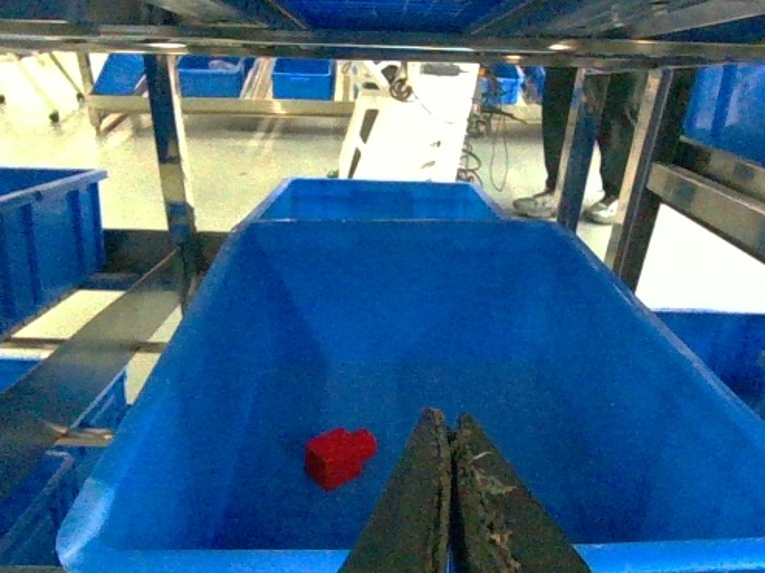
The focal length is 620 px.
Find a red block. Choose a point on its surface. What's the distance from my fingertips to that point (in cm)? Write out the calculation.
Where the fingertips would meet: at (434, 439), depth ≈ 10.1 cm
Red block: at (338, 457), depth ≈ 49.8 cm
Forward = object depth - fingertip depth = 49.8 - 10.1 = 39.7 cm
Right of the fingertips ≈ -4.2 cm
Down from the fingertips ≈ 10.5 cm
Total distance = √(forward² + right² + down²) = √(39.7² + (-4.2)² + 10.5²) = 41.3 cm
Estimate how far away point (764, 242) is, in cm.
74.1
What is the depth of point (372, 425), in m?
0.586
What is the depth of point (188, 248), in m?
1.055
